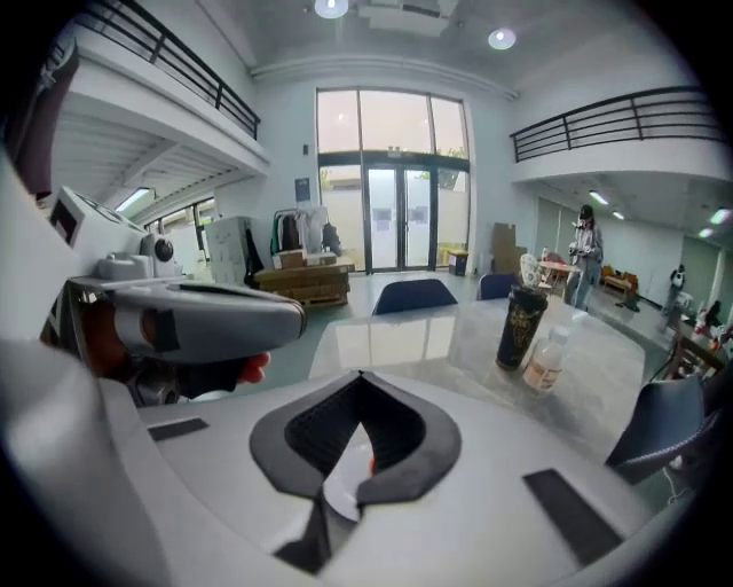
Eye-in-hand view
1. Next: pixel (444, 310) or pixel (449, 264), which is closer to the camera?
pixel (444, 310)
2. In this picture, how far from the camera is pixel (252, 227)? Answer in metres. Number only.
3.19
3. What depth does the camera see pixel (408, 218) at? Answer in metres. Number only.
3.73
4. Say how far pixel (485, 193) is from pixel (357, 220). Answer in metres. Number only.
3.11
